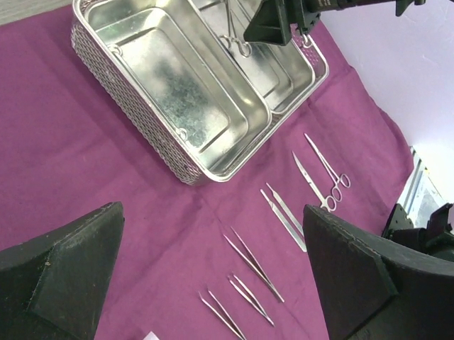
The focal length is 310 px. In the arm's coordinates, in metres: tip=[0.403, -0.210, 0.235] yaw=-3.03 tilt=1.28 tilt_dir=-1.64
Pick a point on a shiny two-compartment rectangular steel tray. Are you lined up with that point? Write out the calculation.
Shiny two-compartment rectangular steel tray: pixel (207, 99)
Spot straight below the gripper: (107, 249)
Offset right in the picture ~ 0.111 m
Offset up in the picture ~ 0.216 m
Picture right, in the arm's axes = (cos(yaw), sin(yaw)) = (cos(-3.03), sin(-3.03)) = (-0.994, -0.111)
Picture up, in the arm's axes = (-sin(yaw), cos(yaw)) = (0.111, -0.994)
Move = offset right * picture right + offset up * picture up = 0.111 * (-0.994, -0.111) + 0.216 * (0.111, -0.994) = (-0.086, -0.227) m
Goal = tip + move = (0.403, -0.210) + (-0.086, -0.227) = (0.317, -0.437) m
Length of the move = sqrt((-0.086)**2 + (-0.227)**2) = 0.243 m
Lined up (within 0.02 m)? 0.243 >= 0.02, so no
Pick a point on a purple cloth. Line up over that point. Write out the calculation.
Purple cloth: pixel (34, 152)
Spot straight below the gripper: (107, 249)
Offset right in the picture ~ -0.085 m
Offset up in the picture ~ 0.089 m
Picture right, in the arm's axes = (cos(yaw), sin(yaw)) = (cos(-3.03), sin(-3.03)) = (-0.994, -0.111)
Picture up, in the arm's axes = (-sin(yaw), cos(yaw)) = (0.111, -0.994)
Move = offset right * picture right + offset up * picture up = -0.085 * (-0.994, -0.111) + 0.089 * (0.111, -0.994) = (0.094, -0.079) m
Goal = tip + move = (0.403, -0.210) + (0.094, -0.079) = (0.497, -0.289) m
Length of the move = sqrt(0.094**2 + (-0.079)**2) = 0.123 m
Lined up already (within 0.02 m)? 0.123 >= 0.02, so no
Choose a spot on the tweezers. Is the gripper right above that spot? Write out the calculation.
Tweezers: pixel (251, 261)
Spot straight below the gripper: (107, 249)
Offset right in the picture ~ 0.193 m
Offset up in the picture ~ -0.004 m
Picture right, in the arm's axes = (cos(yaw), sin(yaw)) = (cos(-3.03), sin(-3.03)) = (-0.994, -0.111)
Picture up, in the arm's axes = (-sin(yaw), cos(yaw)) = (0.111, -0.994)
Move = offset right * picture right + offset up * picture up = 0.193 * (-0.994, -0.111) + (-0.004) * (0.111, -0.994) = (-0.192, -0.017) m
Goal = tip + move = (0.403, -0.210) + (-0.192, -0.017) = (0.211, -0.227) m
Length of the move = sqrt((-0.192)**2 + (-0.017)**2) = 0.193 m
Lined up (within 0.02 m)? 0.193 >= 0.02, so no
